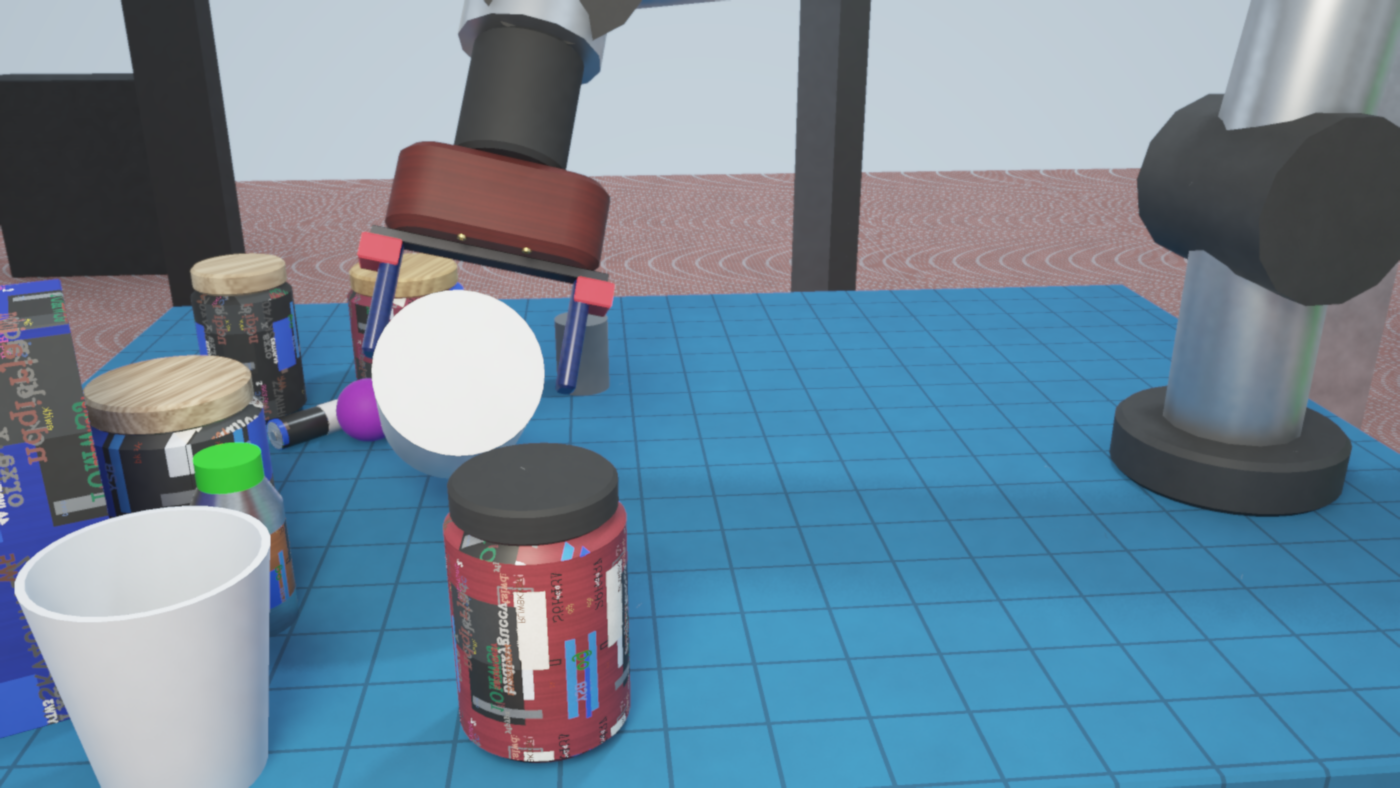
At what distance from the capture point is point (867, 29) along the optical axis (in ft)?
5.352

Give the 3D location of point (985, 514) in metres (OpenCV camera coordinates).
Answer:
(0.170, 0.072, 0.676)

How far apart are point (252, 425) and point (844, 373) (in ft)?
1.554

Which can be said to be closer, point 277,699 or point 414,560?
point 277,699

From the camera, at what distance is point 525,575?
0.428 metres

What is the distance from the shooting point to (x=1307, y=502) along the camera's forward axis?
0.669 meters

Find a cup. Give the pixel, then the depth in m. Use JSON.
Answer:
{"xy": [163, 663], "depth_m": 0.402}

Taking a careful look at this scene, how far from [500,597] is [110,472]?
0.801 feet

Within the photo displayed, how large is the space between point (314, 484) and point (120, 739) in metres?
0.308

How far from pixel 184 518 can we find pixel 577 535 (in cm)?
16.8

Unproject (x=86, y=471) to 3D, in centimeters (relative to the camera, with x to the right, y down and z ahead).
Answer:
(-25.0, 3.2, 46.3)

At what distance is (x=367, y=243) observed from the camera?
23.07 inches

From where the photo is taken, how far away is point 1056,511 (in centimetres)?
68.0

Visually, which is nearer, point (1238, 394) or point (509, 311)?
point (509, 311)

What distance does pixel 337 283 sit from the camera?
3.400 meters

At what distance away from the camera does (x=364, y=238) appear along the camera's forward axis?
1.923 feet

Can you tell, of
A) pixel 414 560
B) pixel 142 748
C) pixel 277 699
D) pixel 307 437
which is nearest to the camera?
pixel 142 748

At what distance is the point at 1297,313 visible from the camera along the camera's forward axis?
65.5cm
